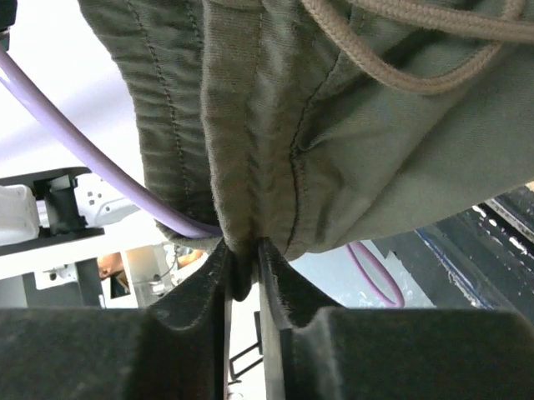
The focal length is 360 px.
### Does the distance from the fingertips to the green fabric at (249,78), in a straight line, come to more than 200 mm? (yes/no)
No.

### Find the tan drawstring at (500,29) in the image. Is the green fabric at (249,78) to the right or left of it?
Left.

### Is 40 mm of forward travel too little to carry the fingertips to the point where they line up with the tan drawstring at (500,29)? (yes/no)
No.

